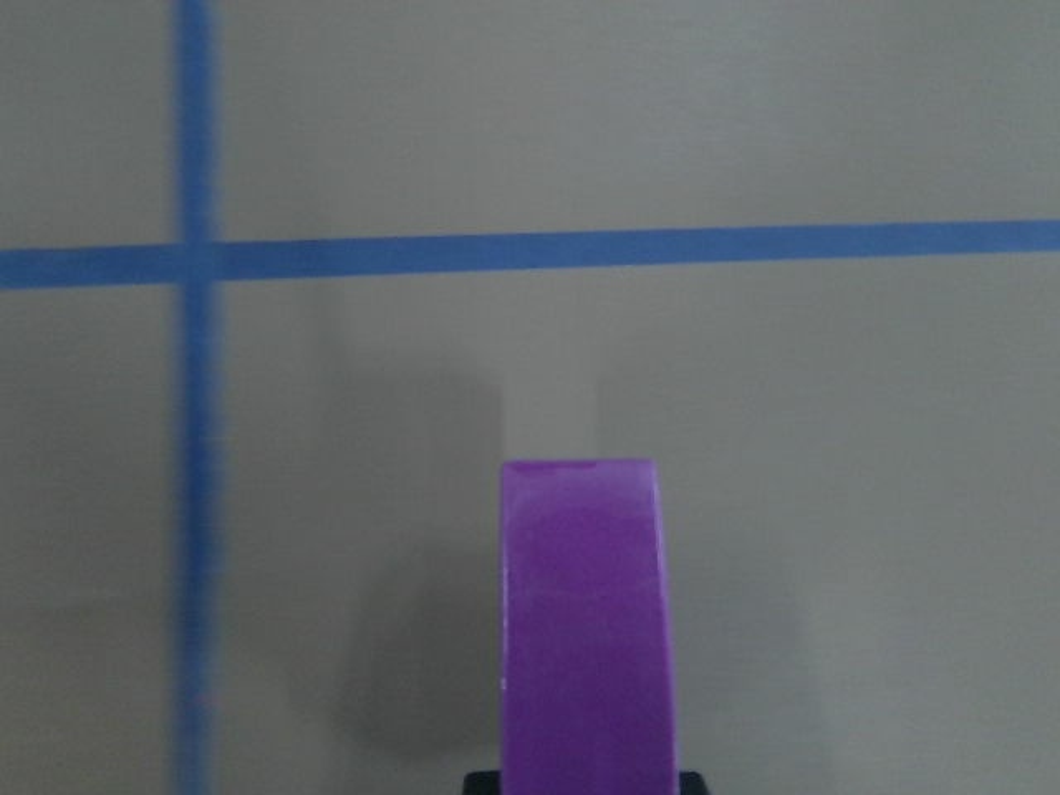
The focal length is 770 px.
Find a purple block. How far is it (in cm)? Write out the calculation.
Position in the image: (587, 686)
Opposite edges: (504, 627), (668, 627)
Span in pixels = 668 - 504 = 164 px
Actual span ≈ 3.0 cm
Distance from the camera = focal length × actual span / span in pixels = 770 × 3.0 / 164 = 14.1 cm
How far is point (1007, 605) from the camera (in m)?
0.235
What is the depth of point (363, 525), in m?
0.206
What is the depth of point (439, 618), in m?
0.208
